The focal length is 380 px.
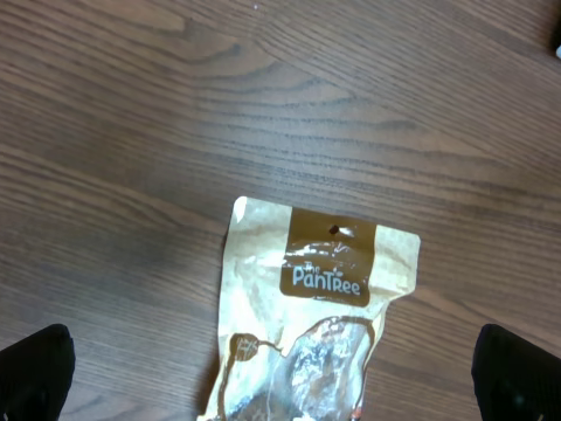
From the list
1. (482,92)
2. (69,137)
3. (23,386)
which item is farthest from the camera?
(482,92)

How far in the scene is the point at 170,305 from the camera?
0.284m

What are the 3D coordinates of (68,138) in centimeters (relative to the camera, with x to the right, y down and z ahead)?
(-14.4, -4.9, 25.1)

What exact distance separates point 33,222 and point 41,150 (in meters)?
0.051

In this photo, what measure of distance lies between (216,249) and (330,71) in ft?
0.509

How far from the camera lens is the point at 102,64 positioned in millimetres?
247

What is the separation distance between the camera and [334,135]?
287mm

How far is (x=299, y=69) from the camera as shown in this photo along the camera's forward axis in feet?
0.897

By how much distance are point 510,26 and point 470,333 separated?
0.845 ft

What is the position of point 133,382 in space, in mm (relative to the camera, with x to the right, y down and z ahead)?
(-114, 134, 289)

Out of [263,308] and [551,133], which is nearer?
[263,308]

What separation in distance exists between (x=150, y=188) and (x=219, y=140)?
0.060 metres

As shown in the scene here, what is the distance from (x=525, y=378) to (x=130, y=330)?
0.269m

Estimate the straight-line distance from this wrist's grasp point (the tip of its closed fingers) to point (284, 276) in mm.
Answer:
178

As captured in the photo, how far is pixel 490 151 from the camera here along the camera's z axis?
31.5 centimetres

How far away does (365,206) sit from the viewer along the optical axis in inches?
11.88

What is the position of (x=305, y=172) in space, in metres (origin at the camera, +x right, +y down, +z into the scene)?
(0.019, -0.029, 0.287)

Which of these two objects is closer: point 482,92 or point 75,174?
point 75,174

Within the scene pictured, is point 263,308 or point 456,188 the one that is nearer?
point 263,308

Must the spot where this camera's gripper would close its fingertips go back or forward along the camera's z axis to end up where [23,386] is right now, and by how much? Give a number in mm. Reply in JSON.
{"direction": "back", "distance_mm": 18}

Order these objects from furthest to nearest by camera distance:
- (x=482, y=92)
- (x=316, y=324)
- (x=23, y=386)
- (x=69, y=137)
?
(x=482, y=92)
(x=316, y=324)
(x=69, y=137)
(x=23, y=386)

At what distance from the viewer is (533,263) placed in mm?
343

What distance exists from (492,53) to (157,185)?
10.89 inches

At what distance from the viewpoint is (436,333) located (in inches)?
13.21

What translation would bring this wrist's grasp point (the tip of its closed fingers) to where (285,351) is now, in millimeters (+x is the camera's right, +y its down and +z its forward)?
(8, 71, 188)

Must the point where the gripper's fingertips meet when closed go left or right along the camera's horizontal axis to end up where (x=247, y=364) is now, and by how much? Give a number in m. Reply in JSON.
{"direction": "left", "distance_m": 0.021}

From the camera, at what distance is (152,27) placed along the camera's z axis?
250 mm
